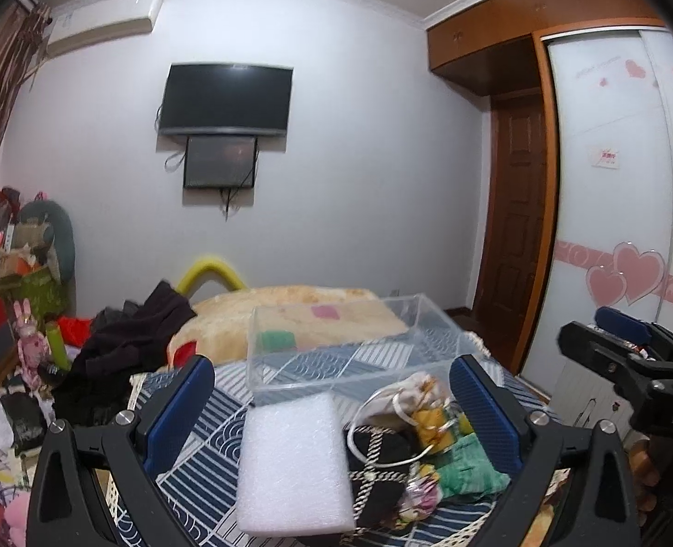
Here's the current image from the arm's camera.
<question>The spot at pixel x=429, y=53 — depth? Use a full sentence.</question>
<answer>The depth of the spot at pixel x=429, y=53 is 165cm.</answer>
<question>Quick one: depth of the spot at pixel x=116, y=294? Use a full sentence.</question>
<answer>The scene depth at the spot at pixel x=116, y=294 is 132cm.</answer>
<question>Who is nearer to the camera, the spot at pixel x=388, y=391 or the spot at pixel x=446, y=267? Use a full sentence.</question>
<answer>Comparing the spot at pixel x=388, y=391 with the spot at pixel x=446, y=267, the nearer to the camera is the spot at pixel x=388, y=391.</answer>
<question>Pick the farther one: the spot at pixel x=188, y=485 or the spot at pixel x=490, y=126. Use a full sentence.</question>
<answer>Seen from the camera, of the spot at pixel x=188, y=485 and the spot at pixel x=490, y=126 the further one is the spot at pixel x=490, y=126.</answer>
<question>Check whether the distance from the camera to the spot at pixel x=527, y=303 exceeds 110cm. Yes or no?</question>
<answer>Yes</answer>
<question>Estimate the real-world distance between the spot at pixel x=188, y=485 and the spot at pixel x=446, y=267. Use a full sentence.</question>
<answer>The spot at pixel x=188, y=485 and the spot at pixel x=446, y=267 are 231cm apart.</answer>
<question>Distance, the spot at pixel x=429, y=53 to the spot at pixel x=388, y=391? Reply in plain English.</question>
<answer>Straight-line distance, the spot at pixel x=429, y=53 to the spot at pixel x=388, y=391: 242cm.</answer>
